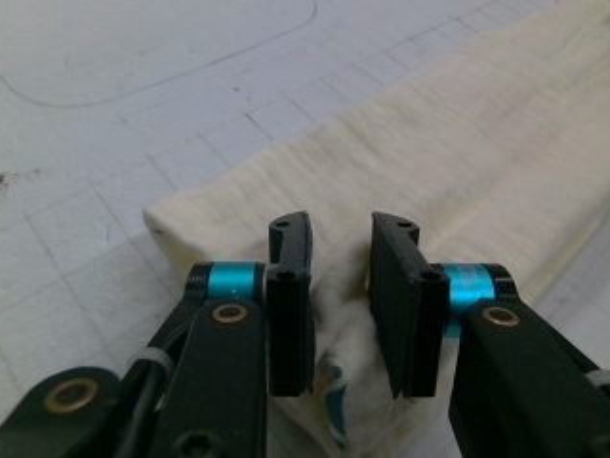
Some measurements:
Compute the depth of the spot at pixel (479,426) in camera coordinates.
The estimated depth of the spot at pixel (479,426) from the camera is 6.7 centimeters.
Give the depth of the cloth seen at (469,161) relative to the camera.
Looking through the camera, the cloth seen at (469,161) is about 15.1 centimeters away.
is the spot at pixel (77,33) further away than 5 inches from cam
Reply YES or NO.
YES
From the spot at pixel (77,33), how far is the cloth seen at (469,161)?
The distance from the spot at pixel (77,33) to the cloth seen at (469,161) is 16.6 centimeters.
